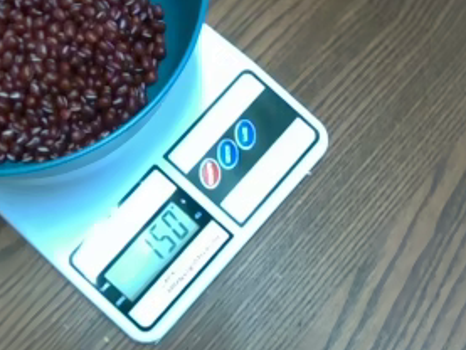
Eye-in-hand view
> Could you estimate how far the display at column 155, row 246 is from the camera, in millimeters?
Approximately 282 mm.
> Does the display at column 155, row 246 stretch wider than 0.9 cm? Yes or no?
yes
